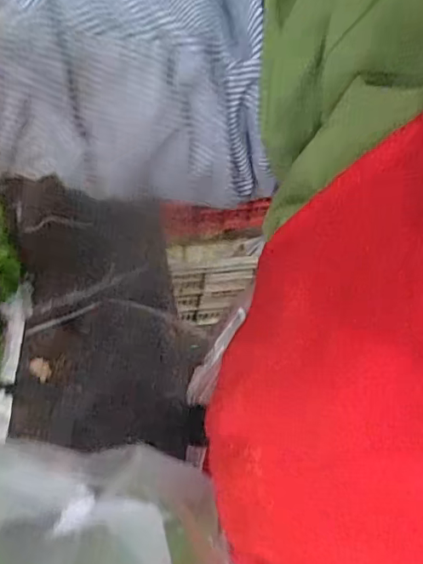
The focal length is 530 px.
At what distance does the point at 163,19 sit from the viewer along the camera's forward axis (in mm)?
276

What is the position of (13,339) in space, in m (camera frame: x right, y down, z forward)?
(-0.195, 0.059, 0.508)

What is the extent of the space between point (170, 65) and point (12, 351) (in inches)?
13.16

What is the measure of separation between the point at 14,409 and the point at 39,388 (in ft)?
0.10

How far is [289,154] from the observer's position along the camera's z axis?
1.027ft

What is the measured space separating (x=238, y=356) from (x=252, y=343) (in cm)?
1.6

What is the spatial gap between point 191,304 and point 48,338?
14.5cm

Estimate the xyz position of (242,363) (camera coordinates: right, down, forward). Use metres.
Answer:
(0.016, 0.046, 0.290)

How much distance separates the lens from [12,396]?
48.2 centimetres

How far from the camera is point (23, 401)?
1.579ft

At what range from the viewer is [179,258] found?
53.2cm

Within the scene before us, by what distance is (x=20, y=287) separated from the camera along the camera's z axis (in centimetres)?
51.9

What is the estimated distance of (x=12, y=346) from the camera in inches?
19.93

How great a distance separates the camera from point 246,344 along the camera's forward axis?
11.58 inches

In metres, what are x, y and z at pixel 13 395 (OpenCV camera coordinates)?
(-0.186, 0.108, 0.481)

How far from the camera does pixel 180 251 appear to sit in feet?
1.74
